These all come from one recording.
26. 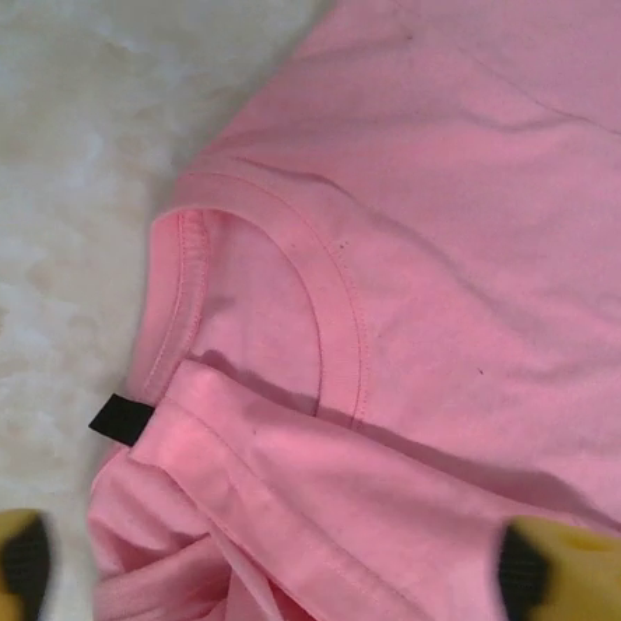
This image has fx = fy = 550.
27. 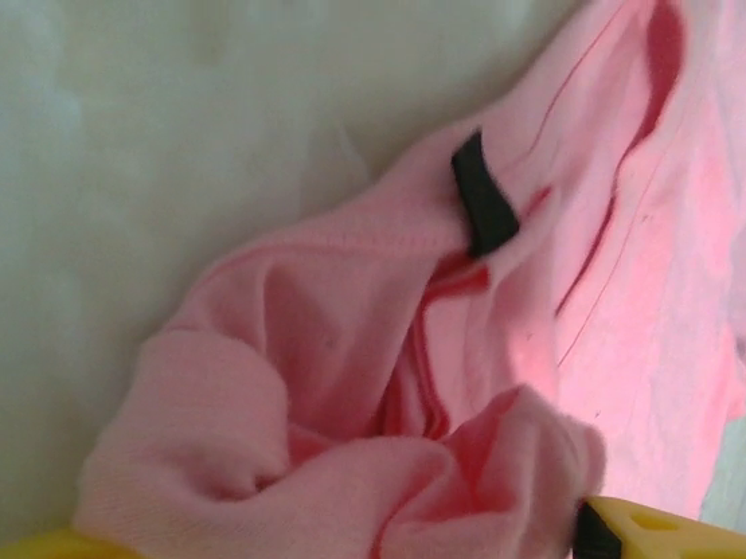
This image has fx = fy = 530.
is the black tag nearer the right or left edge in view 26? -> left
